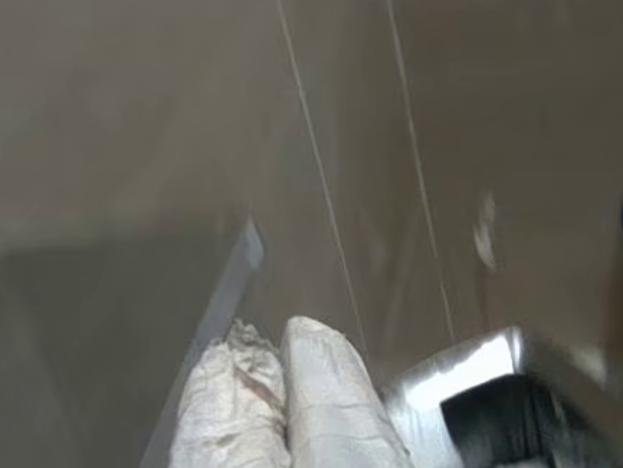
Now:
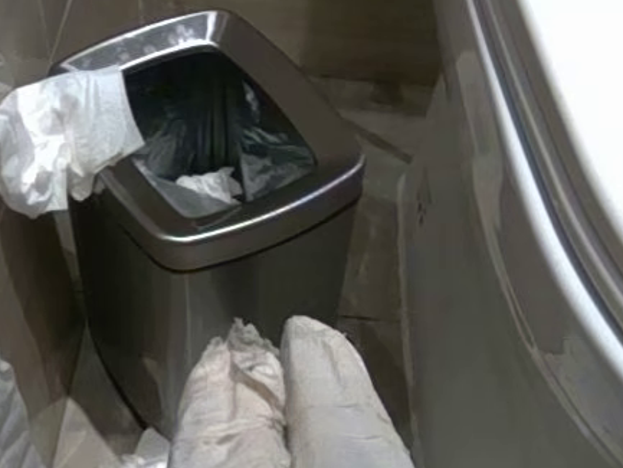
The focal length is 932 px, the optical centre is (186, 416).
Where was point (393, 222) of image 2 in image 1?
out of view
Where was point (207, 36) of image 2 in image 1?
[514, 364]
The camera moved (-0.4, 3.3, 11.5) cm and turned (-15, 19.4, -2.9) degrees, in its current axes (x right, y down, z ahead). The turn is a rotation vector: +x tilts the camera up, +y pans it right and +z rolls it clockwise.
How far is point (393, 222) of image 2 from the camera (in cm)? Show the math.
Match in image 1: out of view, so can't triangulate
Depth by eye: about 103.3 cm
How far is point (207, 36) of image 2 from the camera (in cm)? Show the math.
Match in image 1: (514, 364)
Lens distortion: small
Corrected for the turn = (514, 364) rotated by (15, -19.4, 2.9) degrees = (200, 127)
Disparity in y = 127 - 36 = 91 px
Pixels from centre = 127 - 416 = -289 px
Depth = (focal length * move down - pixels from centre * move ahead) / disparity = (932 * 3.3 - (-289) * 11.5) / 91 = (3075.6 - (-3323.5)) / 91 = 6399.1 / 91 = 70.3 cm
